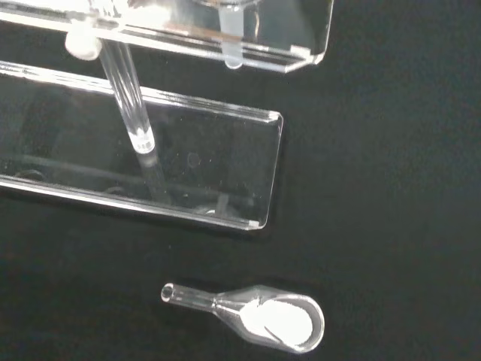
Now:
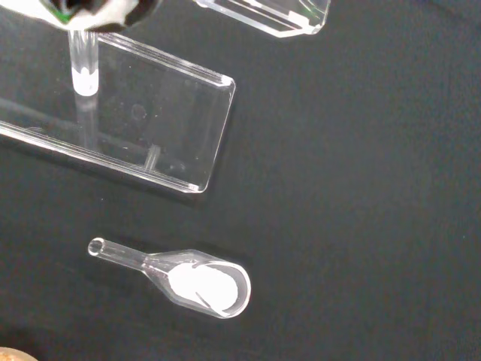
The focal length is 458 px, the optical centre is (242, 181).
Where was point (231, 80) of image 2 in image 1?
[278, 114]
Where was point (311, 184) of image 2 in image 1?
[375, 204]
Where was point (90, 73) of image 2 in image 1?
[145, 132]
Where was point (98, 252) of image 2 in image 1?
[170, 297]
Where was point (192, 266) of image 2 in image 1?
[259, 302]
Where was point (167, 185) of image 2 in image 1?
[228, 225]
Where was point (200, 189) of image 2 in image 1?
[260, 225]
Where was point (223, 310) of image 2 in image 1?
[298, 345]
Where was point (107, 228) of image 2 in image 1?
[177, 272]
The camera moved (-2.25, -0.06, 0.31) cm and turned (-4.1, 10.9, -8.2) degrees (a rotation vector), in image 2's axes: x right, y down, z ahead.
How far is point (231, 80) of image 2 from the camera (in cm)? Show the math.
Same point in image 1: (278, 114)
Lens distortion: small
With the camera's turn undone = (278, 114) rotated by (4.1, -10.9, 8.2) degrees = (202, 80)
Disparity in x = 202 − 231 = -29 px
Pixels from centre = 202 − 242 = -40 px
Depth = (focal length × move right − pixels from centre × move ahead) ÷ disparity = (458 × (-2.25) − (-40) × 0.31) ÷ (-29) = (-1030.5 − (-12.4)) ÷ (-29) = -1018.1 ÷ (-29) = 35.1 cm
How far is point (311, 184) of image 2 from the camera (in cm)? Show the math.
Same point in image 1: (375, 204)
Lens distortion: small
With the camera's turn undone = (375, 204) rotated by (4.1, -10.9, 8.2) degrees = (282, 183)
Disparity in x = 282 − 311 = -29 px
Pixels from centre = 282 − 242 = 40 px
Depth = (focal length × move right − pixels from centre × move ahead) ÷ disparity = (458 × (-2.25) − 40 × 0.31) ÷ (-29) = (-1030.5 − 12.4) ÷ (-29) = -1042.9 ÷ (-29) = 36.0 cm
